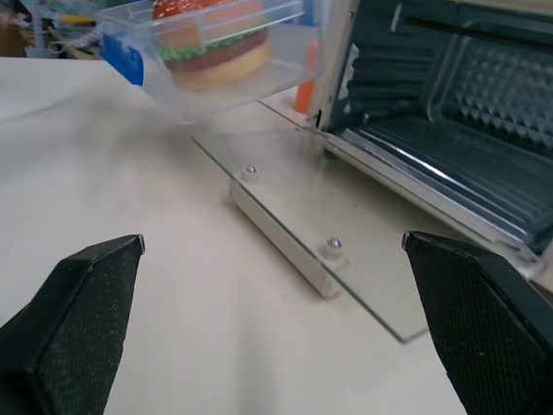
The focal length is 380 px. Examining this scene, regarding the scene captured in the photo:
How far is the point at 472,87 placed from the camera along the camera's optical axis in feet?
1.533

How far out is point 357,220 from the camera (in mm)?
318

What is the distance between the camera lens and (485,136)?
460 mm

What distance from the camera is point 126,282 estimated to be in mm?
88

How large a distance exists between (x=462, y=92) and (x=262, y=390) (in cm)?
44.2

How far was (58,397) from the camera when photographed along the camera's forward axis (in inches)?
2.24

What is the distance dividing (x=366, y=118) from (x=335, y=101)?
0.058 meters

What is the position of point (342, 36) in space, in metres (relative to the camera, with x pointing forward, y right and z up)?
(0.365, 0.062, 0.162)

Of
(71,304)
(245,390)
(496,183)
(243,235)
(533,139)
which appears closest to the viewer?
(71,304)

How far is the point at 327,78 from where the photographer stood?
384 mm

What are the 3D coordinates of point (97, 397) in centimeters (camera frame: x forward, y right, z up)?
(7.0, -3.4, -3.6)

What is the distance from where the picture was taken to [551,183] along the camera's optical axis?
36.9cm

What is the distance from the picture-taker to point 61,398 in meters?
0.058

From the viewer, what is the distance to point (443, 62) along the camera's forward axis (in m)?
0.467

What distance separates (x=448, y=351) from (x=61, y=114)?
456mm

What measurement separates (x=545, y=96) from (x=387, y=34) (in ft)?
0.621

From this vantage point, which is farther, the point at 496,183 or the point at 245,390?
the point at 496,183

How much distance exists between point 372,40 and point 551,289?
0.272m

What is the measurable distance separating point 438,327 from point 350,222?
23.0cm

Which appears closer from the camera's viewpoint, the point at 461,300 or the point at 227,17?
the point at 461,300

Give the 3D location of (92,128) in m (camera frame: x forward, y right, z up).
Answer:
(0.399, -0.197, 0.084)

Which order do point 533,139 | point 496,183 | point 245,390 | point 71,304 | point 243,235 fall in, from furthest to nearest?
1. point 533,139
2. point 496,183
3. point 243,235
4. point 245,390
5. point 71,304

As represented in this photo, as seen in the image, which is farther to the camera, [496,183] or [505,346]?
[496,183]
